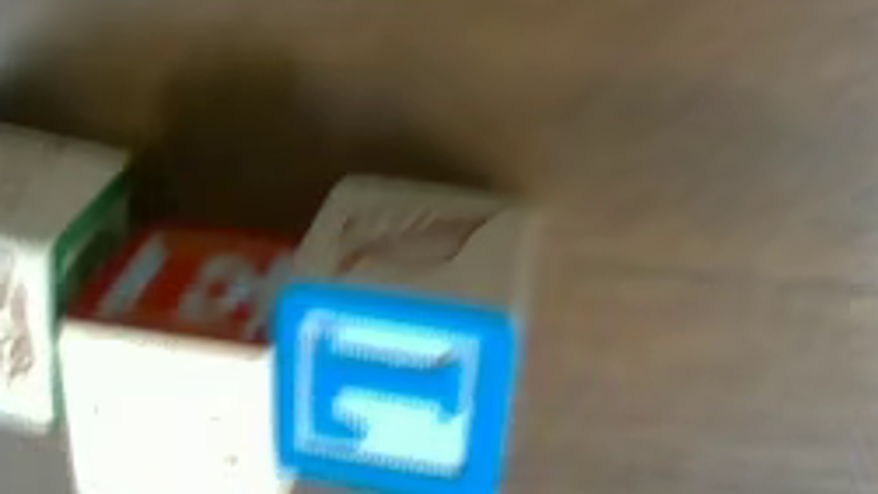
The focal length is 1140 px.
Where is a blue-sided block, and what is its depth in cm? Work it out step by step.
Position in the image: (397, 362)
Edges: (277, 377), (509, 410)
Span in the image = sqrt((509 - 277)^2 + (410 - 377)^2) = 234 px
Physical span ≈ 3.0 cm
Depth = focal length * physical span / span in the image = 1140 * 3.0 / 234 = 14.6 cm
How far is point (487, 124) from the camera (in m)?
0.157
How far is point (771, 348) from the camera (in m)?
0.165
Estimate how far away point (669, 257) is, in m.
0.161
